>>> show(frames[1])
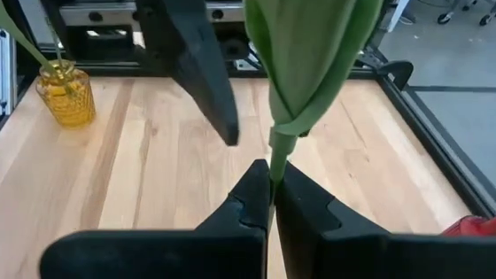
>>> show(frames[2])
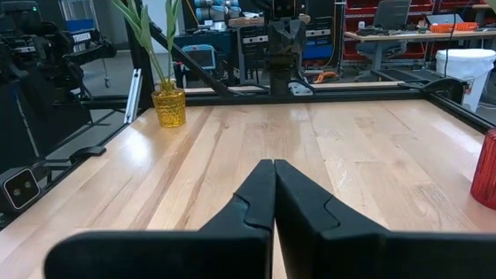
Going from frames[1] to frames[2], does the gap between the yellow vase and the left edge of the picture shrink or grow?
grow
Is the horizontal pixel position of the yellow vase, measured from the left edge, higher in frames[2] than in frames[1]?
yes
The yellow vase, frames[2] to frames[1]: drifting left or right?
left
